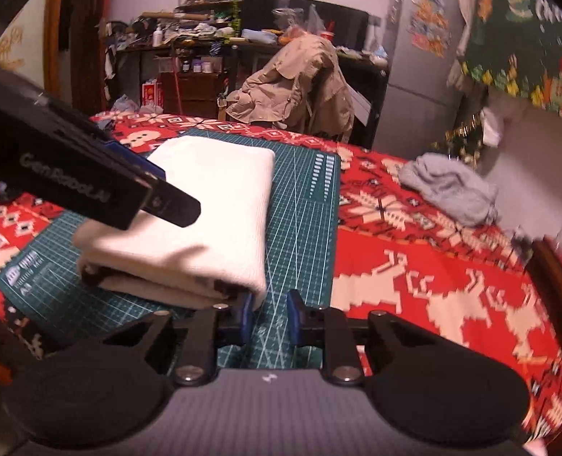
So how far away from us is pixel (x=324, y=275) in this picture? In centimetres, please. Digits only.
22.6
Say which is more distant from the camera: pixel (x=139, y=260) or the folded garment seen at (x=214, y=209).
folded garment seen at (x=214, y=209)
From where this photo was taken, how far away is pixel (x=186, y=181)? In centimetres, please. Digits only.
22.4
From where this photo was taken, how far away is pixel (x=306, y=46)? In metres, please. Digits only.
0.947
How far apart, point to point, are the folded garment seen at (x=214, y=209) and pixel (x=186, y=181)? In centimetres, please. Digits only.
4.9
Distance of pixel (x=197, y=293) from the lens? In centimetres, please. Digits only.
16.9
